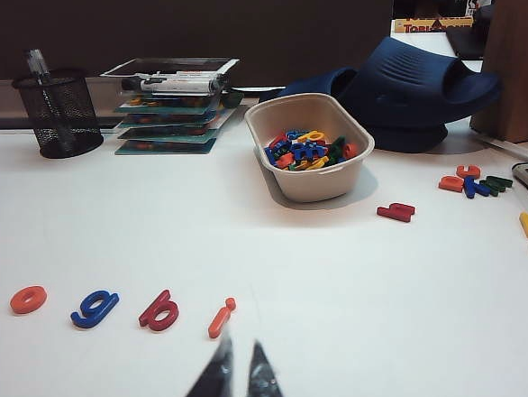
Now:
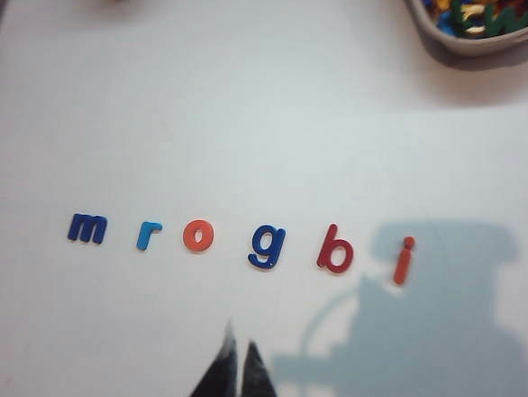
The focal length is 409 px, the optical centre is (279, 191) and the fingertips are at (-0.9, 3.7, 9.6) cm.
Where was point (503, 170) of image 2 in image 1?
[314, 263]
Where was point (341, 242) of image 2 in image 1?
[169, 303]
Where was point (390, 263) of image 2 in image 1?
[209, 320]
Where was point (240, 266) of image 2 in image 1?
[60, 325]
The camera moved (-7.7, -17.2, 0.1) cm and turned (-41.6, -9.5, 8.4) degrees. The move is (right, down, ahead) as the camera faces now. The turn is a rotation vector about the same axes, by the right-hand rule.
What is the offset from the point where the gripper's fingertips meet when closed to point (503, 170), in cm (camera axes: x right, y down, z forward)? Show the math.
Match in image 1: (314, 263)
Lens distortion: small
Without the rotation = (314, 263) rotated by (41.6, 9.5, -8.4) degrees = (385, -77)
Shift in y = -77 - 170 = -247 px
Pixels from centre = -77 - 191 = -268 px
Depth = (focal length * move down - pixels from centre * move ahead) / shift = (409 * (-17.2) - (-268) * 0.1) / (-247) = (-7034.8 - (-26.8)) / (-247) = -7008 / (-247) = 28.4 cm
Right of the camera = (x - centre x) * depth / focal length = (503 - 279) * 28.4 / 409 = 15.6 cm
Down from the camera = (y - centre y) * depth / focal length = (170 - 191) * 28.4 / 409 = -1.5 cm
From the fingertips = (right, down, depth) - fingertips = (15.6, -1.5, 28.4) - (-0.9, 3.7, 9.6) = (16.5, -5.2, 18.8) cm
Would closing now pinch that exact spot? no
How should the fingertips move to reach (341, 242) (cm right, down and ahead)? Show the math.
Match in image 1: (169, 303)
Lens distortion: small
Without the rotation = (169, 303) rotated by (41.6, 9.5, -8.4) degrees = (232, 2)
Shift in y = 2 - 242 = -240 px
Pixels from centre = 2 - 191 = -189 px
Depth = (focal length * move down - pixels from centre * move ahead) / shift = (409 * (-17.2) - (-189) * 0.1) / (-240) = (-7034.8 - (-18.9)) / (-240) = -7015.9 / (-240) = 29.2 cm
Right of the camera = (x - centre x) * depth / focal length = (341 - 279) * 29.2 / 409 = 4.4 cm
Down from the camera = (y - centre y) * depth / focal length = (242 - 191) * 29.2 / 409 = 3.6 cm
From the fingertips = (right, down, depth) - fingertips = (4.4, 3.6, 29.2) - (-0.9, 3.7, 9.6) = (5.3, -0.1, 19.6) cm
Would closing now pinch that exact spot? no
